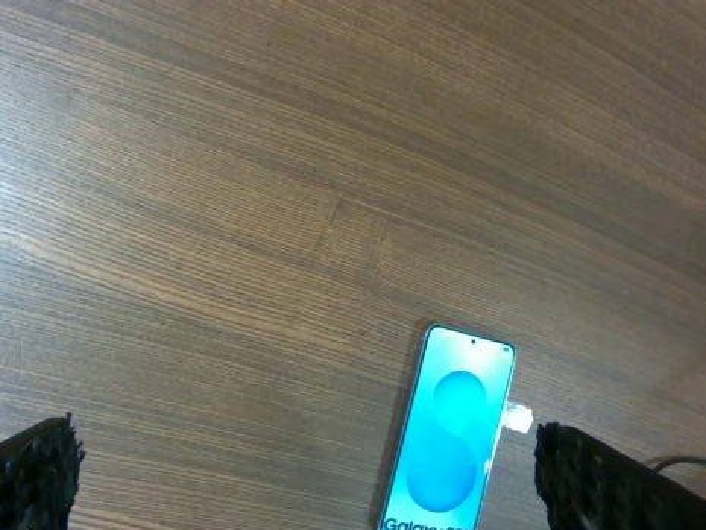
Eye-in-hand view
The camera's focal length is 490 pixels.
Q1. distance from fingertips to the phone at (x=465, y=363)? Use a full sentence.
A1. The straight-line distance between the gripper tips and the phone is 258 millimeters.

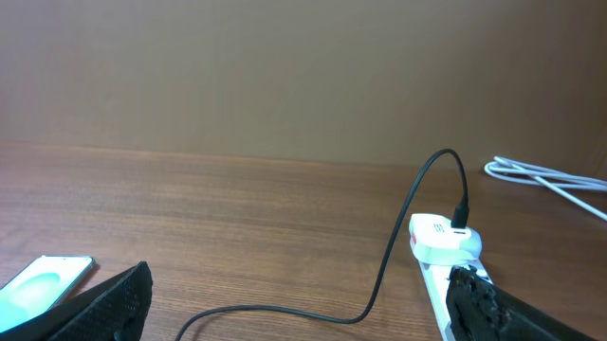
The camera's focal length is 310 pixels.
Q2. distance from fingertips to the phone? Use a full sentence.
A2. The straight-line distance between the gripper tips and the phone is 357 millimeters.

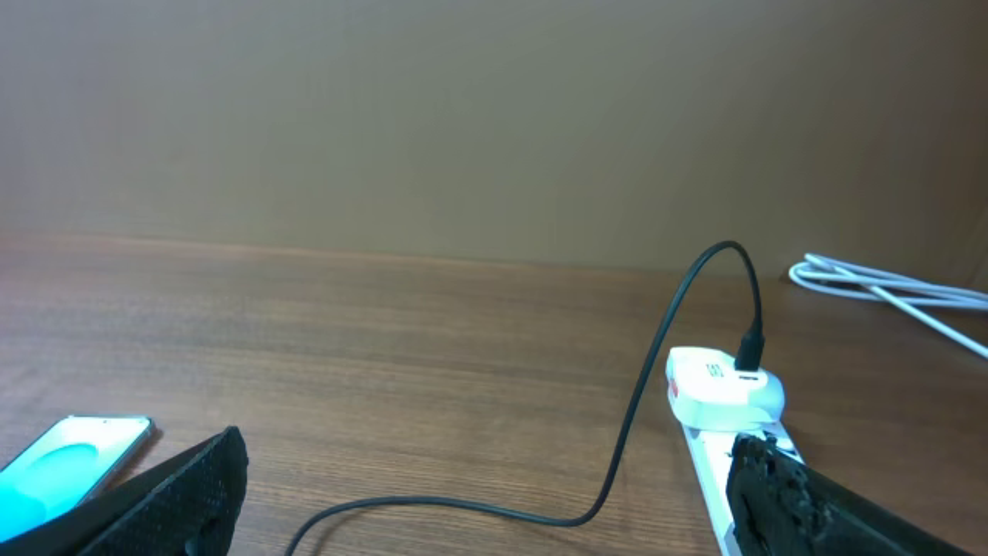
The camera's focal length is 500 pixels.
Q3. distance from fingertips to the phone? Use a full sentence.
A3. The straight-line distance between the gripper tips and the phone is 356 millimeters.

